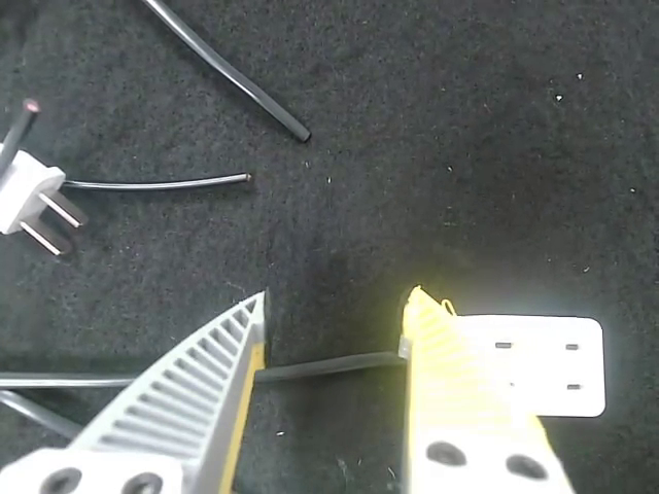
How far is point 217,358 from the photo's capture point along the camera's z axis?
102 mm

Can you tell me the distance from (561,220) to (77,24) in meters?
0.187

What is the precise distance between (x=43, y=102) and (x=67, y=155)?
2.1cm

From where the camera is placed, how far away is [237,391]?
3.87 inches

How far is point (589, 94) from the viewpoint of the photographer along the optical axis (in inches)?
7.10

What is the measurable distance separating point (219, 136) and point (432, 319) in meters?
0.096

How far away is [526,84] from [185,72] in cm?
12.6

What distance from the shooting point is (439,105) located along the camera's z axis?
0.569ft

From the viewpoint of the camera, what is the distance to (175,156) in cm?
16.1

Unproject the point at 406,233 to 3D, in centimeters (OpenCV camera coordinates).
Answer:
(3.1, -0.2, 16.5)

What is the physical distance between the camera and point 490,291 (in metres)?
0.164

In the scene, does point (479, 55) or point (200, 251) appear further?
point (479, 55)

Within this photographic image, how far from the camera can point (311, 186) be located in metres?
0.164

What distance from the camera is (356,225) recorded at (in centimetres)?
16.3

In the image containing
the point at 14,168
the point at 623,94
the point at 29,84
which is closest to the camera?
the point at 14,168

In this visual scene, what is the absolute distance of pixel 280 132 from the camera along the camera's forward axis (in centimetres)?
16.6

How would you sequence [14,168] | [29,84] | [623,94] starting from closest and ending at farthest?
[14,168]
[29,84]
[623,94]

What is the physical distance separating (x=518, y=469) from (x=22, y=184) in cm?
14.3

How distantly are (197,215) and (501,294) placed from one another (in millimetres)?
109

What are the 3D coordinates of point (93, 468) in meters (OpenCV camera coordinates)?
(-0.033, 0.033, 0.068)

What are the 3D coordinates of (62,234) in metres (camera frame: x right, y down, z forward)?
(-0.083, -0.002, 0.153)

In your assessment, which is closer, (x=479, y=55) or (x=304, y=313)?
(x=304, y=313)
